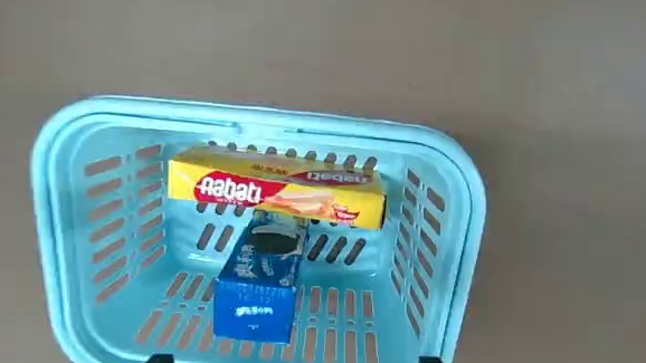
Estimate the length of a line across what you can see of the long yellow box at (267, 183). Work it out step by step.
True span ≈ 19.6 cm
Endpoints: (169, 168), (385, 201)
Span in the image = √((385 − 169)² + (201 − 168)²) = 219 px
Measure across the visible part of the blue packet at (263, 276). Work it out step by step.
True span ≈ 6.1 cm
Endpoints: (221, 270), (295, 282)
Span in the image = √((295 − 221)² + (282 − 270)²) = 75 px
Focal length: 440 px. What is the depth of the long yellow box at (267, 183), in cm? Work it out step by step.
Depth = focal length × true span ÷ span in the image = 440 × 19.6 ÷ 219 = 39.4 cm
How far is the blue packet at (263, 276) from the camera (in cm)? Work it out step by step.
Depth = focal length × true span ÷ span in the image = 440 × 6.1 ÷ 75 = 35.8 cm
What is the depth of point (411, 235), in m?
0.419
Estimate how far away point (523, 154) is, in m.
0.465
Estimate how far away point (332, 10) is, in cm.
42.8
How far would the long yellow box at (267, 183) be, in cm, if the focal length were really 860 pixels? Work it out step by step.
Depth = focal length × true span ÷ span in the image = 860 × 19.6 ÷ 219 = 77.0 cm
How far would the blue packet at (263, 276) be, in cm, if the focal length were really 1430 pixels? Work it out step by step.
Depth = focal length × true span ÷ span in the image = 1430 × 6.1 ÷ 75 = 116.3 cm
